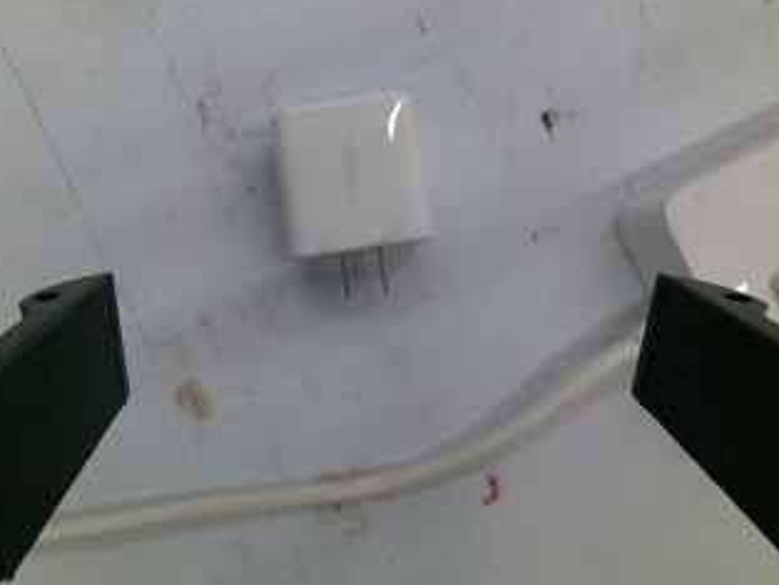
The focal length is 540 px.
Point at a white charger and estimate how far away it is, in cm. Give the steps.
Pixel: (347, 140)
Edge pixels: (284, 207), (425, 187)
Span in pixels = √((425 − 284)² + (207 − 187)²) = 142 px
True span ≈ 4.5 cm
Depth = focal length × true span ÷ span in pixels = 540 × 4.5 ÷ 142 = 17.1 cm
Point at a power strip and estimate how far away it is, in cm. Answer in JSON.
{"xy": [750, 230], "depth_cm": 16.5}
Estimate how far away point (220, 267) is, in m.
0.20
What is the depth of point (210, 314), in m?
0.20
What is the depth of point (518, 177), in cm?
19.6
